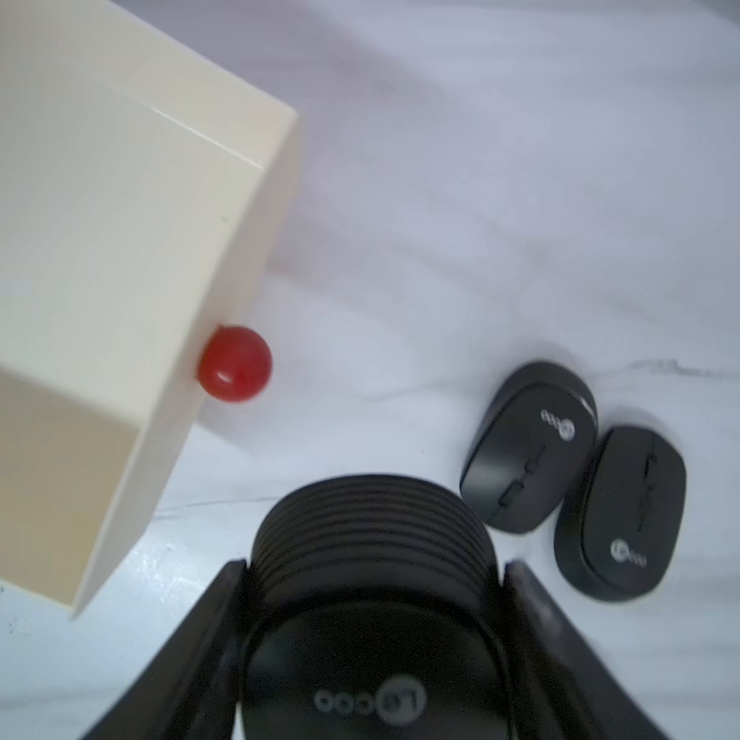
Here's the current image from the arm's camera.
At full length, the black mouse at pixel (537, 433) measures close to 96 mm.
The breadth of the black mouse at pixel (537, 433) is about 62 mm.
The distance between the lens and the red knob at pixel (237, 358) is 172 mm.
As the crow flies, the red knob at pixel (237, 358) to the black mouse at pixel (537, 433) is 165 mm.
